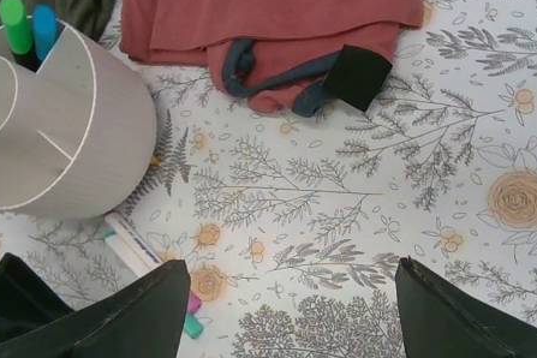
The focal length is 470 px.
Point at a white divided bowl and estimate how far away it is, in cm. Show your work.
Pixel: (53, 143)
Edges: (35, 215), (67, 26)
Size in the image = sqrt((67 - 35)^2 + (215 - 26)^2) = 192 px
True size ≈ 14.0 cm
Distance = focal length * true size / size in the image = 470 * 14.0 / 192 = 34.3 cm
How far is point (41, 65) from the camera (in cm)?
34.1
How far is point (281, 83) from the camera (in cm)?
35.7
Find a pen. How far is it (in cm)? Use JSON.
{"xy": [13, 17], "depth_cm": 32.4}
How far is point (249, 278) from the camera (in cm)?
36.7
